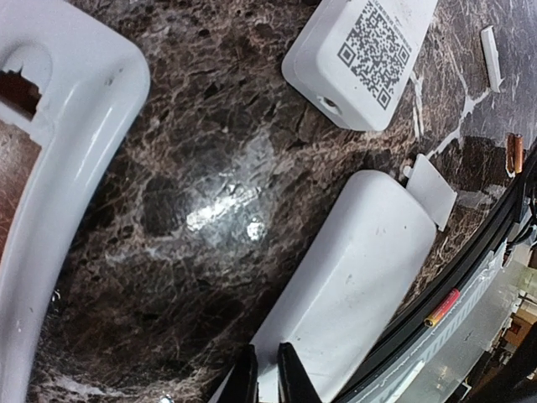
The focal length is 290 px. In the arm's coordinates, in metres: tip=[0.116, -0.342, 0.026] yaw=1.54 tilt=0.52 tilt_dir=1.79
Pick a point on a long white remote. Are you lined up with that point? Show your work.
Long white remote: at (349, 62)
Where the gripper would land: (265, 351)
Gap right in the picture ~ 0.023 m
Gap up in the picture ~ 0.094 m
Picture right, in the arm's axes = (cos(yaw), sin(yaw)) = (cos(1.54), sin(1.54)) = (0.031, 1.000)
Picture up, in the arm's axes = (-sin(yaw), cos(yaw)) = (-1.000, 0.031)
Move = gap right * picture right + gap up * picture up = 0.023 * (0.031, 1.000) + 0.094 * (-1.000, 0.031) = (-0.093, 0.026) m
Goal = tip + move = (0.116, -0.342) + (-0.093, 0.026) = (0.023, -0.316) m
Length of the move = sqrt((-0.093)**2 + 0.026**2) = 0.097 m
Lined up (within 0.02 m)? 0.097 >= 0.02, so no
